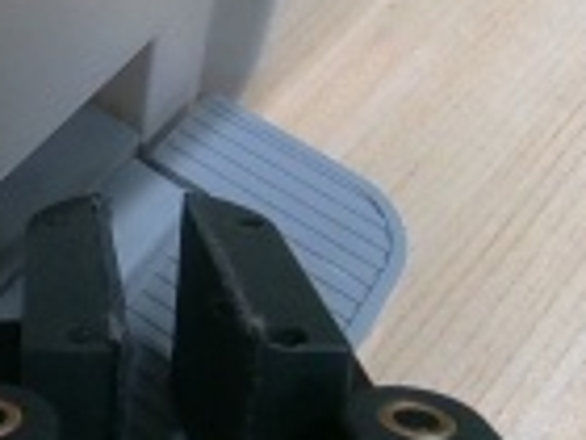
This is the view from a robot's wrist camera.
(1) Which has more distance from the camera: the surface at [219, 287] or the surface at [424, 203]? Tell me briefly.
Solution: The surface at [424, 203] is more distant.
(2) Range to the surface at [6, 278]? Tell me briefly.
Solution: I'd say 9.9 cm.
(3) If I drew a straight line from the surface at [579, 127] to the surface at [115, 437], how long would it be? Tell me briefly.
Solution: About 11.5 cm.
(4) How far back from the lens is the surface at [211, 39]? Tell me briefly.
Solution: It's roughly 11.9 cm from the lens.
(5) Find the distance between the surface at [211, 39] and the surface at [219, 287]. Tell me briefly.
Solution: Straight line: 4.7 cm.
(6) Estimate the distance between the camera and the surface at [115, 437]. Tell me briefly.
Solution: Roughly 7.3 cm from the viewpoint.
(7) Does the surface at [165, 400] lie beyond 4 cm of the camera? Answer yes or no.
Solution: yes
